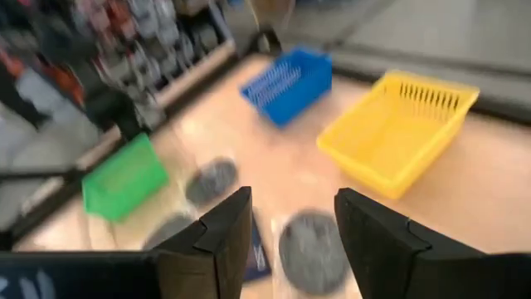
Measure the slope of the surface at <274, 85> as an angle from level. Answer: 79 deg
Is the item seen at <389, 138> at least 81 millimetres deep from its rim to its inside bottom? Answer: No
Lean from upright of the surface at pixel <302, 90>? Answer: 9 deg
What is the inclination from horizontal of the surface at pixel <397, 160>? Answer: 2 deg
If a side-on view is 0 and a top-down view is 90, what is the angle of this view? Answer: 41 deg
